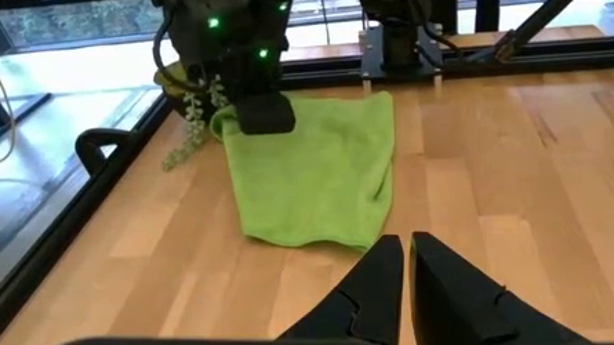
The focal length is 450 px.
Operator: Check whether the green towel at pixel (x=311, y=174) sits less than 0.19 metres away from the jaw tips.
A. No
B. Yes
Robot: A. No
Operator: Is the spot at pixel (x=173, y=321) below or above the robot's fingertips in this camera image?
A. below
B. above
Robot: A. below
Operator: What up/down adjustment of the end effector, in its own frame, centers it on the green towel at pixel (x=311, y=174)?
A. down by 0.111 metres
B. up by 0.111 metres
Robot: A. down by 0.111 metres
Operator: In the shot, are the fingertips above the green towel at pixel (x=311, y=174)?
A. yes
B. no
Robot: B. no
